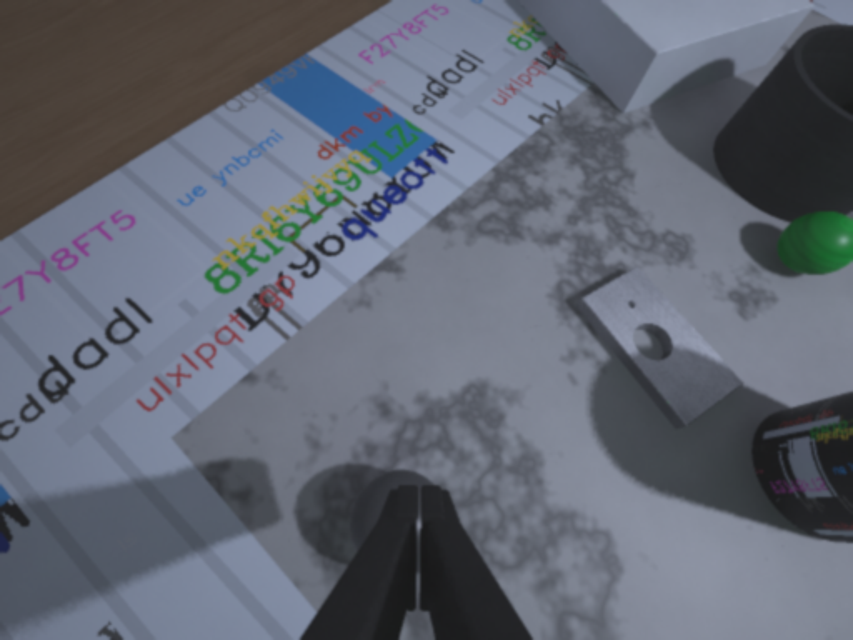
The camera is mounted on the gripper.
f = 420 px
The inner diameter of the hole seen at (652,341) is 2.3 centimetres.
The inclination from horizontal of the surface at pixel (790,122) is 90 deg.
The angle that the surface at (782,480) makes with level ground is 90 deg.
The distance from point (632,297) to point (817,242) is 11.6 centimetres.
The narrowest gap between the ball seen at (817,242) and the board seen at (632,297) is 8.7 centimetres.
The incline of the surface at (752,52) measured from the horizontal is 90 deg.
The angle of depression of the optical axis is 65 deg.
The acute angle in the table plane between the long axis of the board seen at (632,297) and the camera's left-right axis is 59 deg.
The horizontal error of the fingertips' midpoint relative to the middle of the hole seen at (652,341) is 16.6 centimetres.
